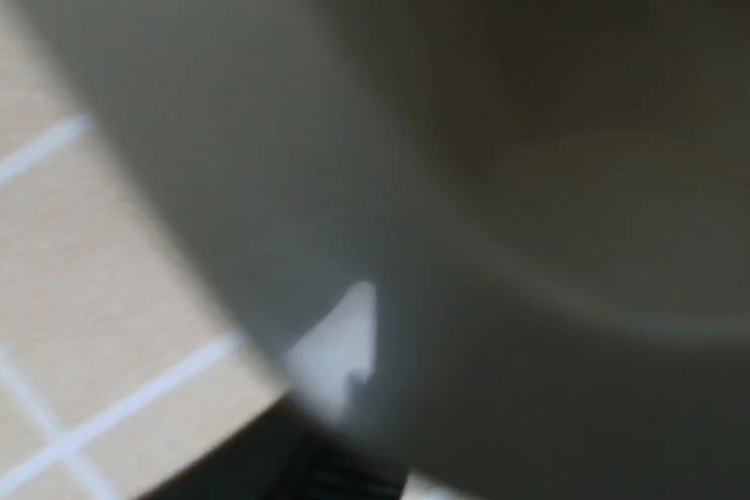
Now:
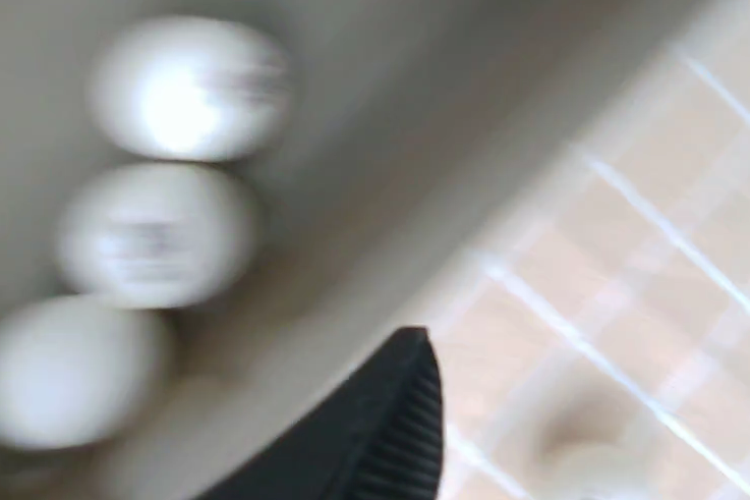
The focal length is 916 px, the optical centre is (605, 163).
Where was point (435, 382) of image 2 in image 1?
on the gripper
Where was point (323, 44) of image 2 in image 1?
out of view
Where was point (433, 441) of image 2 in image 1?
on the gripper
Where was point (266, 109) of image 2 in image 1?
out of view
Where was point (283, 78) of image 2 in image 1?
out of view
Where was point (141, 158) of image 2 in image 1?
out of view
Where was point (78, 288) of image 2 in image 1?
out of view
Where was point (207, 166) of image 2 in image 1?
out of view
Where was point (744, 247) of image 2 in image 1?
out of view
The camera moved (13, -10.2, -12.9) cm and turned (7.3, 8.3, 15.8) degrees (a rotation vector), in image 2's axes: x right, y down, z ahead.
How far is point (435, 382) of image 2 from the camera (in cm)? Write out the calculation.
Same point in image 1: it moves with the camera, so can't triangulate
Estimated depth ≈ 11.0 cm
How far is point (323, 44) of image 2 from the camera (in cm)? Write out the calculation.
Same point in image 1: out of view, so can't triangulate
Estimated depth ≈ 29.3 cm
